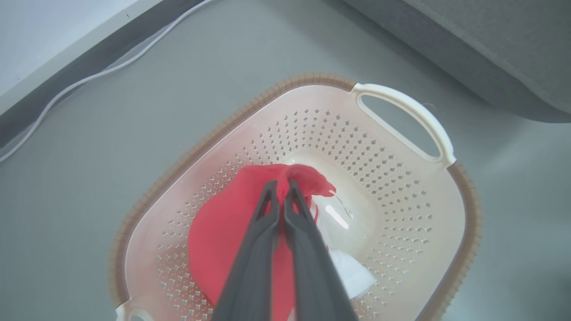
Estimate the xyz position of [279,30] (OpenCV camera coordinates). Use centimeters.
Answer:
(-1.7, -30.8, 47.5)

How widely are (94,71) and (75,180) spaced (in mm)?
231

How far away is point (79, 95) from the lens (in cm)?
41.4

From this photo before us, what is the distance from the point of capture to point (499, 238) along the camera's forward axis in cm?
26.9

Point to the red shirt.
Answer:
(223, 228)

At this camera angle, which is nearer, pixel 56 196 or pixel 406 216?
pixel 406 216

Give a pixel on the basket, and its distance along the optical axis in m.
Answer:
(401, 214), 0.249 m

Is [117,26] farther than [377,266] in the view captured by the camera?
Yes

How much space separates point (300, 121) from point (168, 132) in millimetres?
261

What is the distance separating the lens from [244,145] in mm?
275

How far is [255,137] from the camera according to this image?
281mm

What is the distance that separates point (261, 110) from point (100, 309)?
1.253 ft

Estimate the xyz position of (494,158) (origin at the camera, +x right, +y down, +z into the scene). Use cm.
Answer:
(30.2, -1.8, 30.7)

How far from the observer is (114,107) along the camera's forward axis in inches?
16.13

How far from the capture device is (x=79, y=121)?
0.399 meters

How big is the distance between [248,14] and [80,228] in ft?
1.769

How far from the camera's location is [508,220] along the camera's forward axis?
0.906ft

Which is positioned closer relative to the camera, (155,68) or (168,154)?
(168,154)

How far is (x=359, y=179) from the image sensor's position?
0.299 meters
